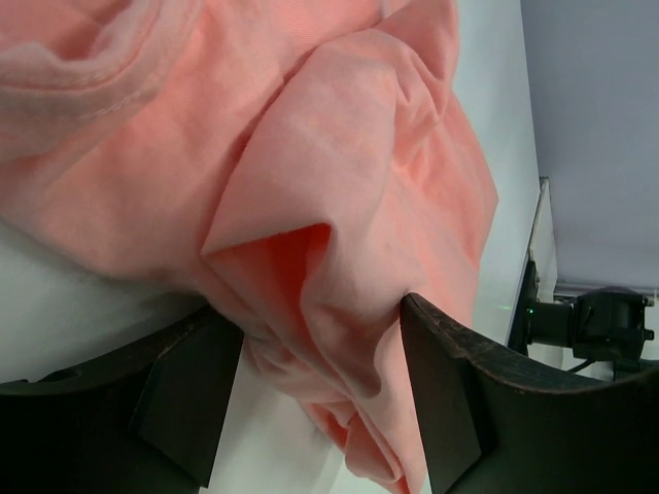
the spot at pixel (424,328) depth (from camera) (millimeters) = 109
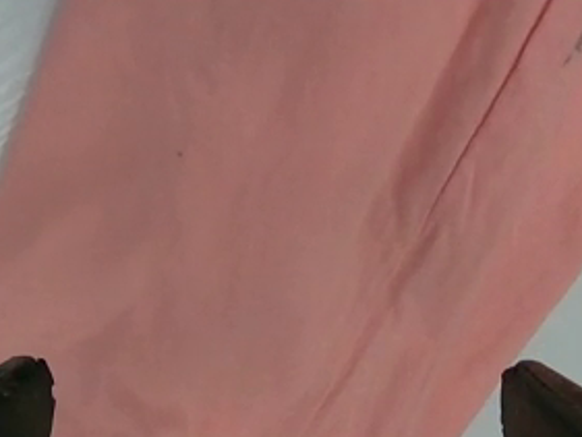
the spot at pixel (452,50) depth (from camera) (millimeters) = 246
